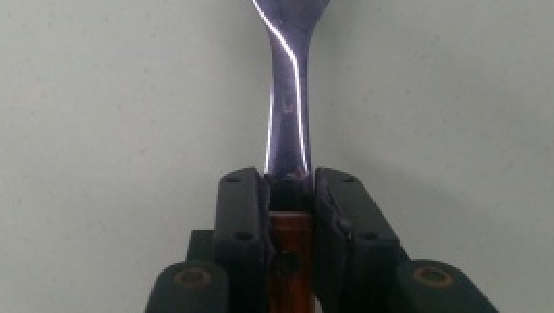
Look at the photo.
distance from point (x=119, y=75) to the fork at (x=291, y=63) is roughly 63 millimeters
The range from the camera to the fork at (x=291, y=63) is 95 millimeters.
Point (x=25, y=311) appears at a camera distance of 135 millimeters.
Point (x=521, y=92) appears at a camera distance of 126 millimeters.
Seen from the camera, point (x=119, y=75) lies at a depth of 133 millimeters.
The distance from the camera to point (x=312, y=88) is 130 millimeters.
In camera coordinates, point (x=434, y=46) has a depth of 128 millimeters.
